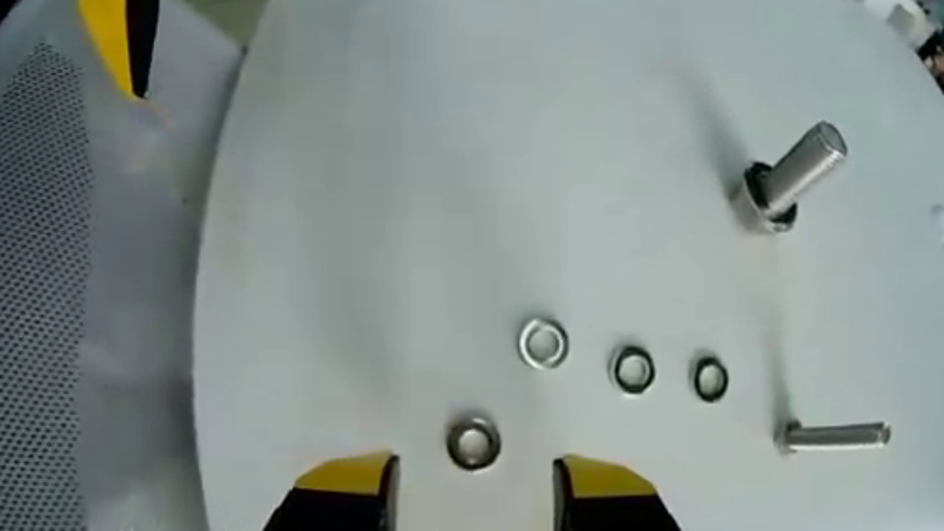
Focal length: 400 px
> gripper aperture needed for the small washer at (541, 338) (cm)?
1.9 centimeters
